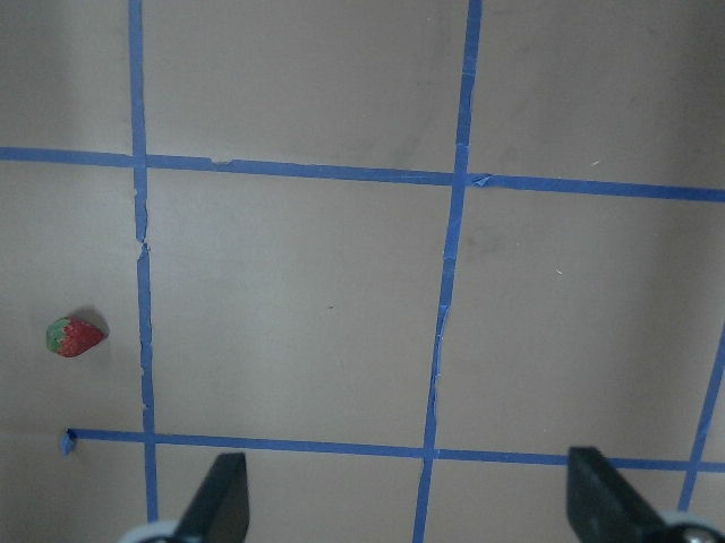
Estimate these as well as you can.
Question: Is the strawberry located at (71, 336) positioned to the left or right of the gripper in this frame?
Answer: left

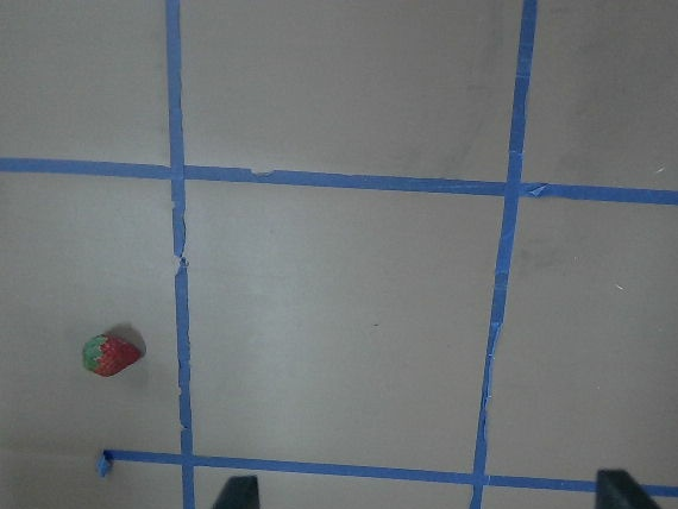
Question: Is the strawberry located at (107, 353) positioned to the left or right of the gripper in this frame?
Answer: left

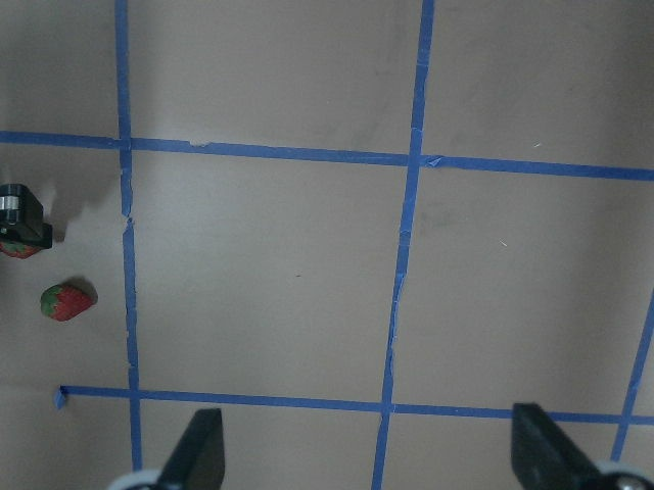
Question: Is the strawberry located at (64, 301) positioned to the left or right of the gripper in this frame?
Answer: left

